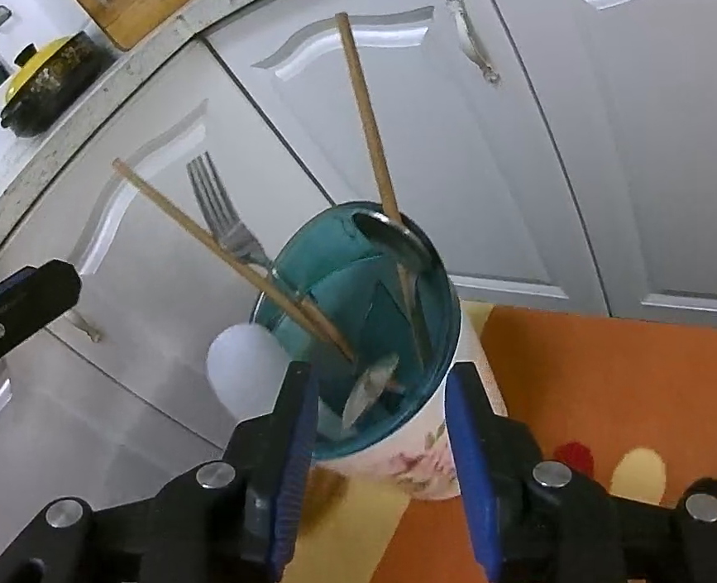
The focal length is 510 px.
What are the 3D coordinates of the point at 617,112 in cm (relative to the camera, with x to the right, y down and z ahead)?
(26.8, -18.1, 45.5)

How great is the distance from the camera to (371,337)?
28.0cm

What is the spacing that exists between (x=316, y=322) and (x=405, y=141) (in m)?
0.451

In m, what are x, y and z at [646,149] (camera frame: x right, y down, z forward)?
(0.309, -0.148, 0.470)

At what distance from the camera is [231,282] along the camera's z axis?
2.560 ft

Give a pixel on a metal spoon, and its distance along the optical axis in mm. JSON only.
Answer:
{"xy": [392, 241], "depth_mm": 224}

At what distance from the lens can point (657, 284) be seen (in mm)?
645

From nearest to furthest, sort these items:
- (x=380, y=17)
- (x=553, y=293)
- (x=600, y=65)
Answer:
1. (x=600, y=65)
2. (x=380, y=17)
3. (x=553, y=293)

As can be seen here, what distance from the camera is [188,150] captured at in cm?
69.5

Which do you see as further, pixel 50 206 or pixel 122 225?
pixel 122 225

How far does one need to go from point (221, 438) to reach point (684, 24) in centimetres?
83.6

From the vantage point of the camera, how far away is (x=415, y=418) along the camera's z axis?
0.204 meters

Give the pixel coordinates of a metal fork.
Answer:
(220, 207)

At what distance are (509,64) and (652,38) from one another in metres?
0.158

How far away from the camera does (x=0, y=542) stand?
533 mm

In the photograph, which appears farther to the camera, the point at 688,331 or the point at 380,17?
the point at 380,17

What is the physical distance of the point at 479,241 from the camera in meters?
0.789

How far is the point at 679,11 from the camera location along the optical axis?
32.4 cm

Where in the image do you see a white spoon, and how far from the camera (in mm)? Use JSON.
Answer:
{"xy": [245, 365], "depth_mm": 224}

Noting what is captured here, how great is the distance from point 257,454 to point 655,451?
23.7 cm
